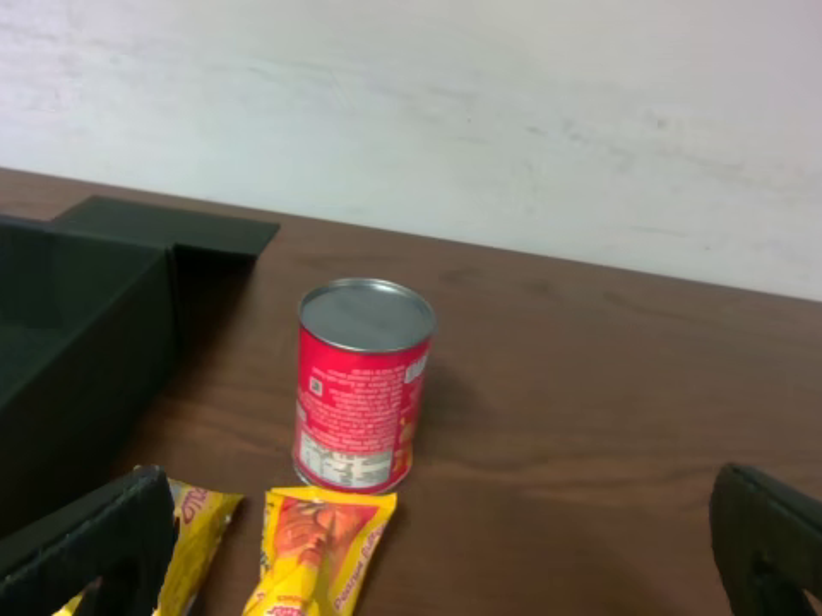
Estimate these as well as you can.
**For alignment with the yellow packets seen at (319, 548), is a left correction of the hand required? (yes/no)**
yes

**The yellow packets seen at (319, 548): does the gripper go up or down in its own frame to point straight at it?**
down

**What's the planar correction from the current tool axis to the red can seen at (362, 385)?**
left: 3.5 cm; down: 7.3 cm

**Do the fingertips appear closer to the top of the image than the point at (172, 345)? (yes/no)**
no

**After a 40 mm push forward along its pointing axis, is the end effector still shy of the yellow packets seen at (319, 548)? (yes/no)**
yes

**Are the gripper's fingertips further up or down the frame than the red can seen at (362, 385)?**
down

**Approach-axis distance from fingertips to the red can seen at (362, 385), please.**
around 15.1 cm

